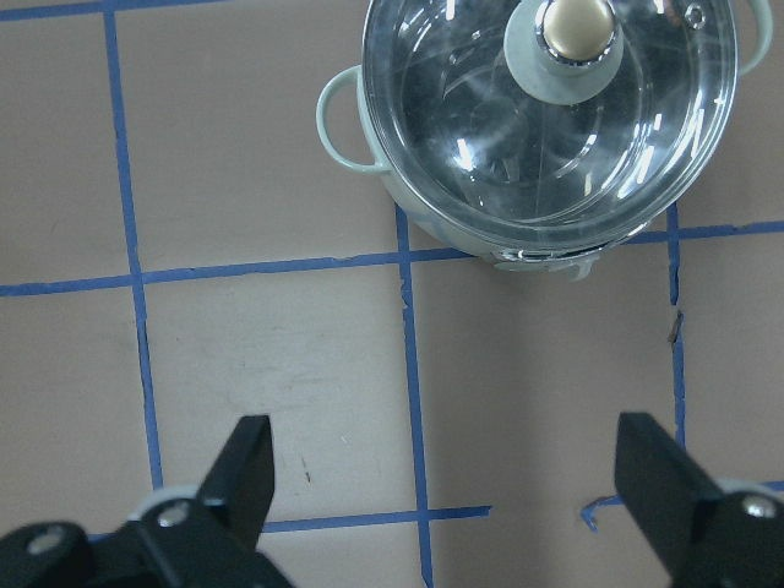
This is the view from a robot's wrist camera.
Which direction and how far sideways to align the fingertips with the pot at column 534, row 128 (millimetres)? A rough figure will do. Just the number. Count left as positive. -86
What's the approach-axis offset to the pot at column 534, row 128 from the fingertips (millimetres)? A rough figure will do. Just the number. 326
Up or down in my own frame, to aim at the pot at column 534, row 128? up
